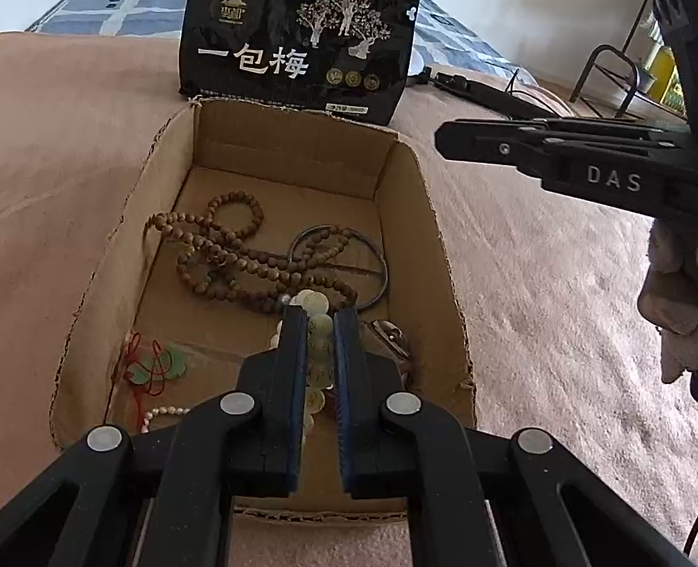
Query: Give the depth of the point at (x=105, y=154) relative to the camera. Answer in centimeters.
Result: approximately 29.8 centimeters
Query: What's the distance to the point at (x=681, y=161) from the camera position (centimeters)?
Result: approximately 10.7 centimeters
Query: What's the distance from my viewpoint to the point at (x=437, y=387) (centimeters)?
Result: approximately 21.1 centimeters
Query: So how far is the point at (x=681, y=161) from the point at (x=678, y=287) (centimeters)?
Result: approximately 6.9 centimeters
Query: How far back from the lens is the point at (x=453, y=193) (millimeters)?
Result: approximately 395 millimeters
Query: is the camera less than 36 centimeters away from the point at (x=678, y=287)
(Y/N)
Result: Y
